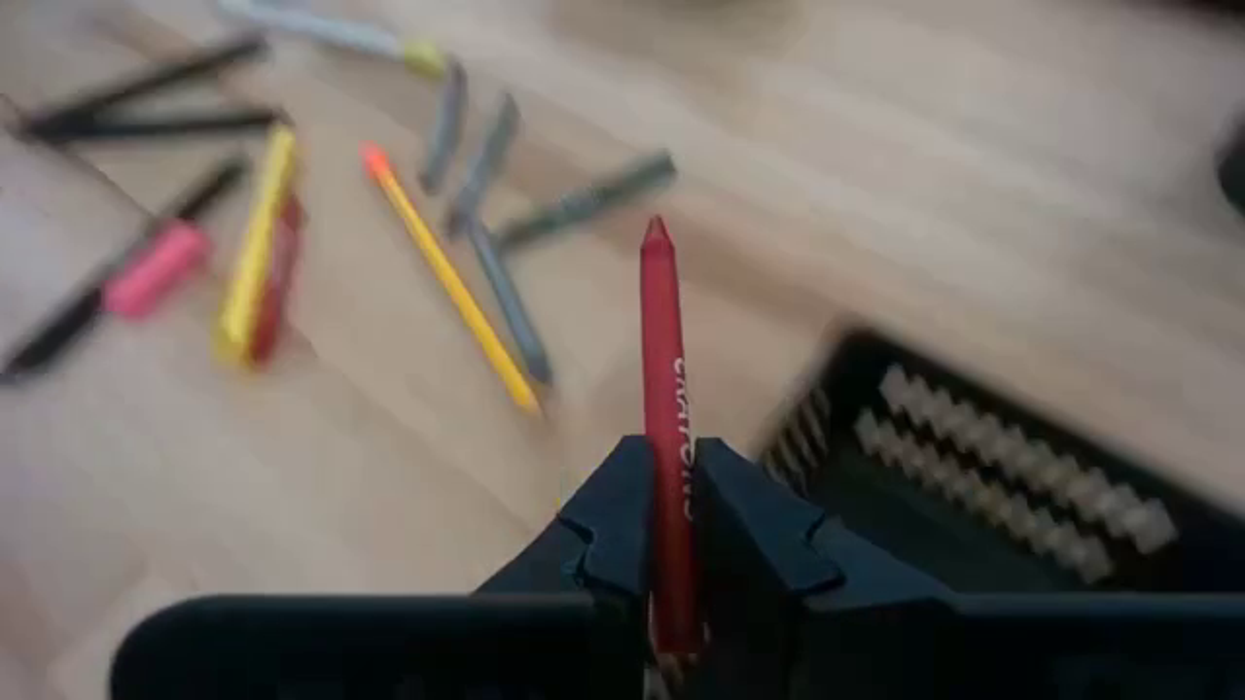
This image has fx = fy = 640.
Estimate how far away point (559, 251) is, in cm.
27.4
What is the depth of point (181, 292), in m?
0.28
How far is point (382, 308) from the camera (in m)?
0.27
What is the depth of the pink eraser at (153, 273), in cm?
26.9
